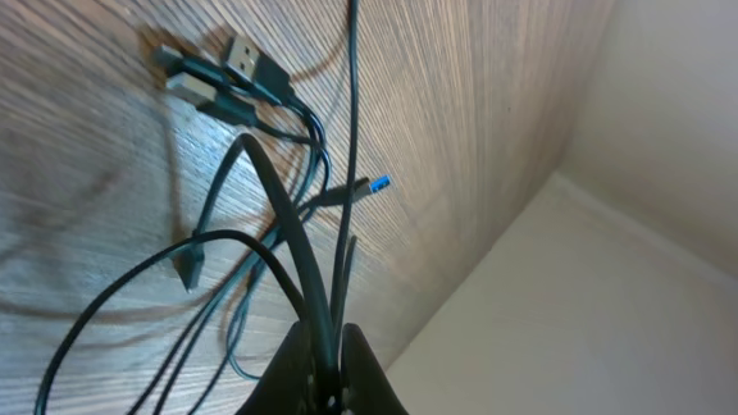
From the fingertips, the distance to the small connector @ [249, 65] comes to 4.1 inches.
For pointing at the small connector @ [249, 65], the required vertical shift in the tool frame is up.
